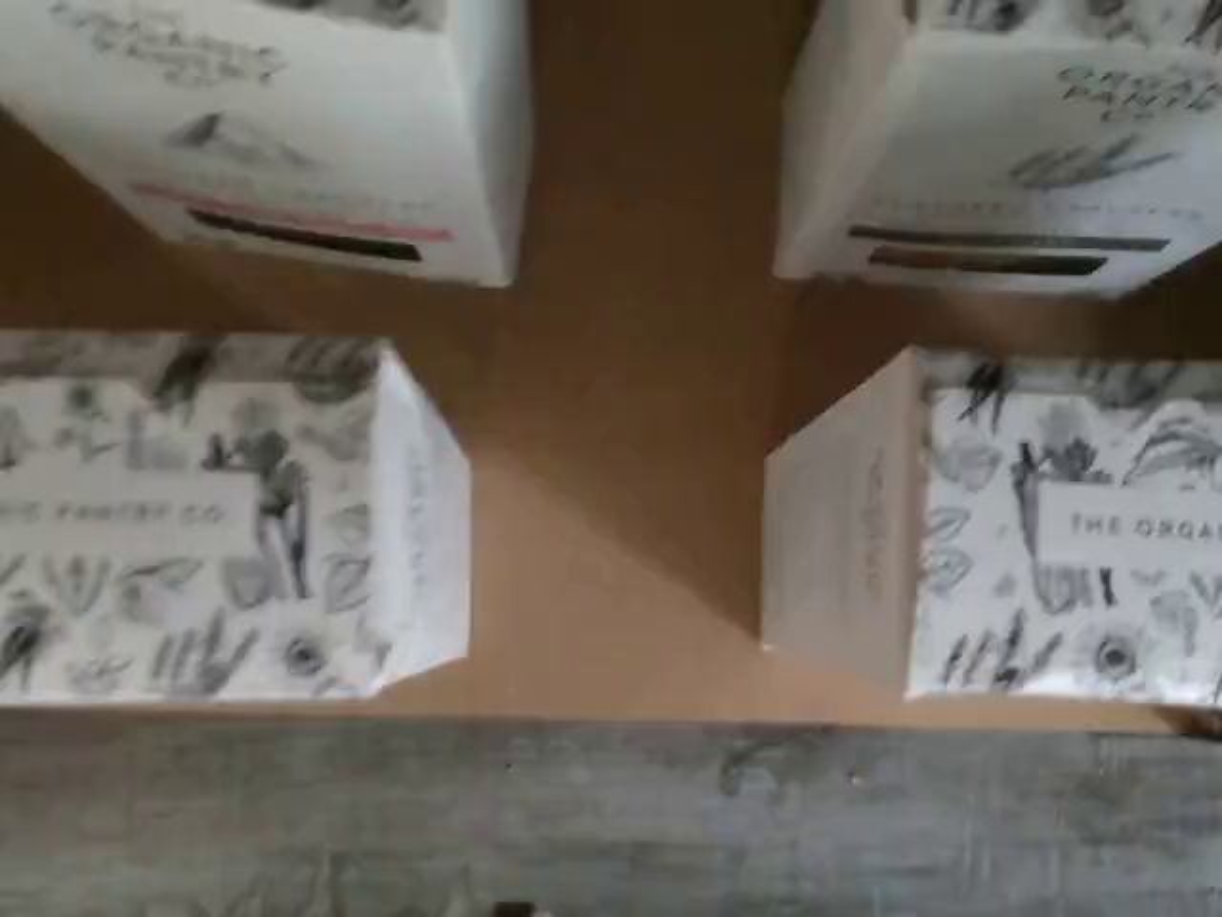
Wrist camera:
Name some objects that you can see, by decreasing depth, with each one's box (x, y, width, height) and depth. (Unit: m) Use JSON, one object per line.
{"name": "brown cardboard sheet", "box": [0, 0, 1222, 732], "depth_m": 0.389}
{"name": "white patterned box", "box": [775, 0, 447, 294], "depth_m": 0.277}
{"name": "white patterned box", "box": [0, 0, 533, 287], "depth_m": 0.268}
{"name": "white patterned box", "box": [764, 350, 458, 357], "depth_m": 0.204}
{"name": "white patterned box", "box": [0, 332, 470, 371], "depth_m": 0.198}

